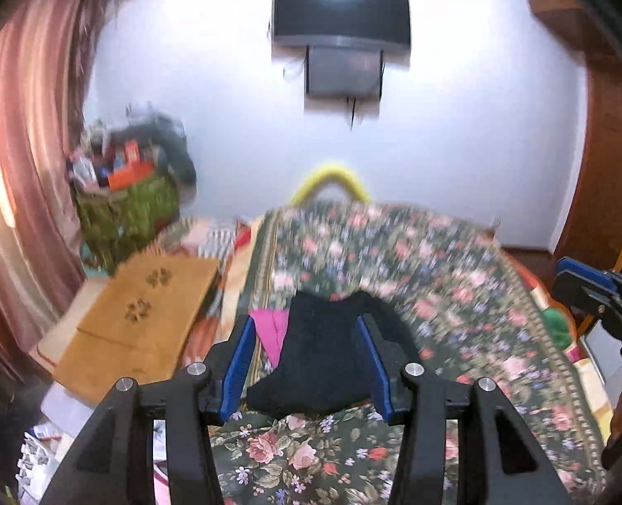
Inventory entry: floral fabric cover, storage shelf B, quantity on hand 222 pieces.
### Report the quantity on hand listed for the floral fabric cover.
The inventory entry lists 222 pieces on hand.

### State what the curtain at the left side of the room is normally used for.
It is normally used to cover a window, blocking light and giving privacy.

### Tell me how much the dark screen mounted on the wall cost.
The photo can't show its price.

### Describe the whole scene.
A room with a pale wall has a large surface covered in dark green floral fabric, with black and pink cloth lying on it between black gripper parts with blue pads. A brown folder-like item and a pile of assorted things sit to the left near a striped pinkish curtain. A dark screen is mounted high on the wall, above a grey box.

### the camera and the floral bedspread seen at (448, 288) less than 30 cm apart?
Nope.

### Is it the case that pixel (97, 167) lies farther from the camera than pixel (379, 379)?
Yep.

